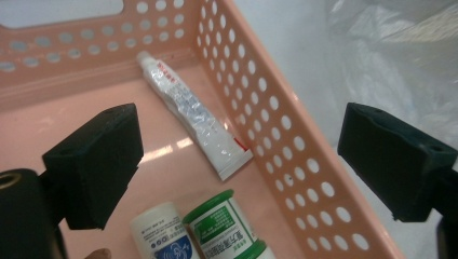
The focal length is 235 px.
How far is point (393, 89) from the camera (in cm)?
27.0
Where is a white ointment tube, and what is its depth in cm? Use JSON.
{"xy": [188, 110], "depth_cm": 19.3}
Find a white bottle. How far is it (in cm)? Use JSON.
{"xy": [160, 231], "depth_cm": 13.9}
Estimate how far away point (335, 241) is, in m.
0.140
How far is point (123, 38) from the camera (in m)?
0.196
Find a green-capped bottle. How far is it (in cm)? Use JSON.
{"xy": [222, 227], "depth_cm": 14.0}
